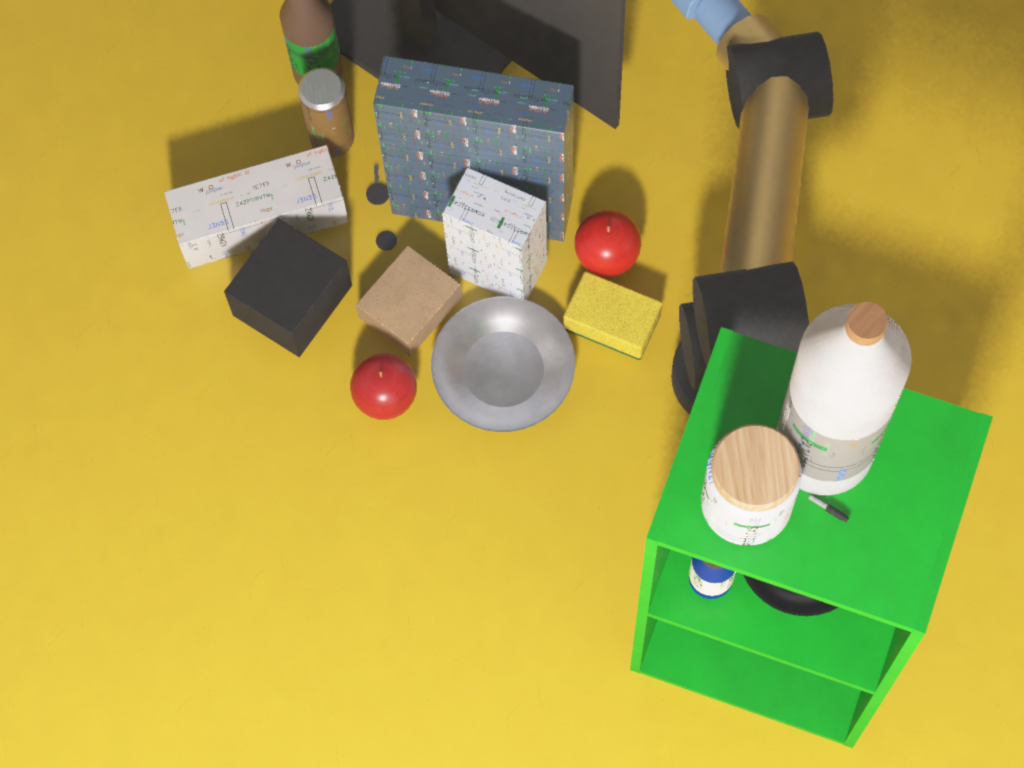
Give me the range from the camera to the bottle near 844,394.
Around 1.80 meters
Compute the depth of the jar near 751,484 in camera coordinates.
Around 1.92 meters
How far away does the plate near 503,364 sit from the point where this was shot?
Around 2.63 meters
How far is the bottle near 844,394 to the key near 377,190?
Around 1.03 meters
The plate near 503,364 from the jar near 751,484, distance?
Around 0.75 meters
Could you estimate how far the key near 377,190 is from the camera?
Around 2.71 meters
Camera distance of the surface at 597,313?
Around 2.61 meters
